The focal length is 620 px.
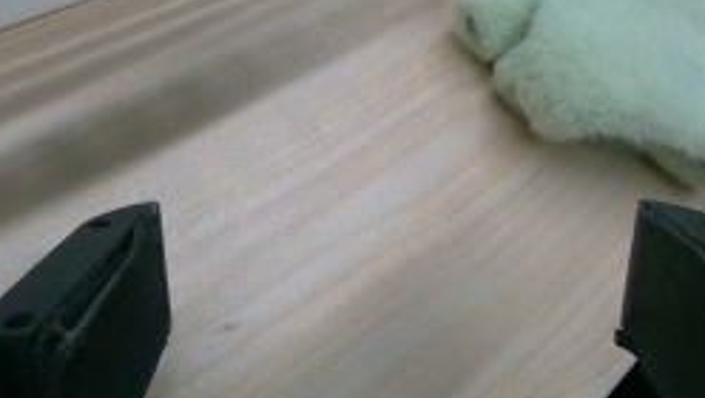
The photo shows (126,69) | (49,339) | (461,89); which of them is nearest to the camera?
(49,339)

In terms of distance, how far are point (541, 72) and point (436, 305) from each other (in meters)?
0.060

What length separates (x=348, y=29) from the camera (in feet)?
0.524

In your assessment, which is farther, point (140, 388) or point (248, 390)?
point (248, 390)

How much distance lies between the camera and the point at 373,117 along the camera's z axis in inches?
5.81

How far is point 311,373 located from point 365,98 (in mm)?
68

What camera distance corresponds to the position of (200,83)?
14.0 centimetres

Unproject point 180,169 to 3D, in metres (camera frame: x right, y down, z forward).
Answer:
(-0.036, -0.006, 0.129)

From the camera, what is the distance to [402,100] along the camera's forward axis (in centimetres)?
15.2

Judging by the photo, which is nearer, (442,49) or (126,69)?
(126,69)

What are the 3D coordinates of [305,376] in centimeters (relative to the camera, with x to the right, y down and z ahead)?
(-0.9, 3.3, 11.5)

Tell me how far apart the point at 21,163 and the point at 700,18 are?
16.0 centimetres

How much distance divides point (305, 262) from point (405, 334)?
0.080ft

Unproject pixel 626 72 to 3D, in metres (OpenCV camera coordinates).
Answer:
(0.061, -0.028, 0.136)

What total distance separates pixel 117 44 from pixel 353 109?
0.056 m

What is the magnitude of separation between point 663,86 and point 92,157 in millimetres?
125

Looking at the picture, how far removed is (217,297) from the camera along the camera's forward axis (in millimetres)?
118

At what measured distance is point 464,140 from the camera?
0.151 metres

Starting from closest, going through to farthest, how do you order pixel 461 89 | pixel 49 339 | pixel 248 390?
1. pixel 49 339
2. pixel 248 390
3. pixel 461 89

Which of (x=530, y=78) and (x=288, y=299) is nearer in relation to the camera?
(x=288, y=299)

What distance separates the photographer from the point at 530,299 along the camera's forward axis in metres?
0.134

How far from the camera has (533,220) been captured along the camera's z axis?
145 mm

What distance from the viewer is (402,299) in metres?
0.127
